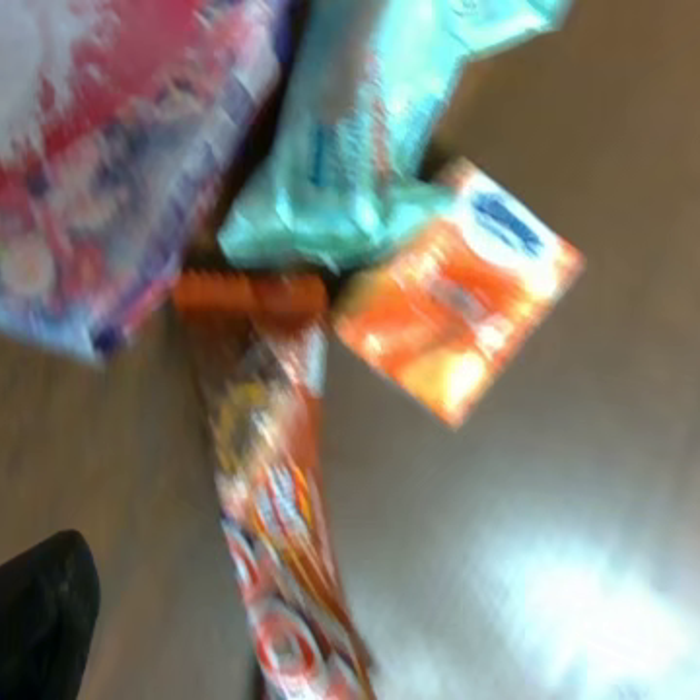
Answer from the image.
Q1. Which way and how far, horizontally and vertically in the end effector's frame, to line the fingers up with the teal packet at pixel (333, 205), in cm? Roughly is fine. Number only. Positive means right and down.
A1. -2, -3

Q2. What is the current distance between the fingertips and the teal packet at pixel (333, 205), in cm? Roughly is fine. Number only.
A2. 12

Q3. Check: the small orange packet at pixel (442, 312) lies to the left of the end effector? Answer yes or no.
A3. No.

